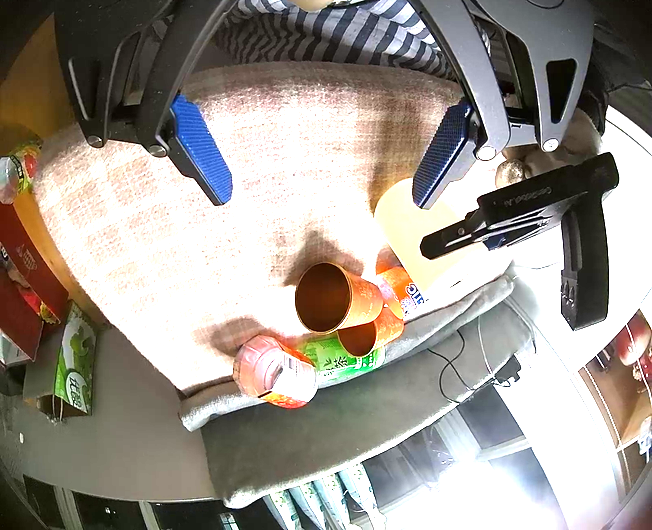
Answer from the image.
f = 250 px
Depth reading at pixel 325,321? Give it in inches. Depth: 10.1 inches.
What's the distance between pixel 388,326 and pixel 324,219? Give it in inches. Looks like 7.1 inches.
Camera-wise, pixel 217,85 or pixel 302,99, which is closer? pixel 217,85
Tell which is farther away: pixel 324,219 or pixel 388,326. It would be pixel 388,326.
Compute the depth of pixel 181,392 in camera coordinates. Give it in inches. Estimated at 13.1 inches.
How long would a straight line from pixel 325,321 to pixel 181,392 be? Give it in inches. It's about 11.4 inches.
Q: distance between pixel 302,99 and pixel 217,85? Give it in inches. Around 2.4 inches.
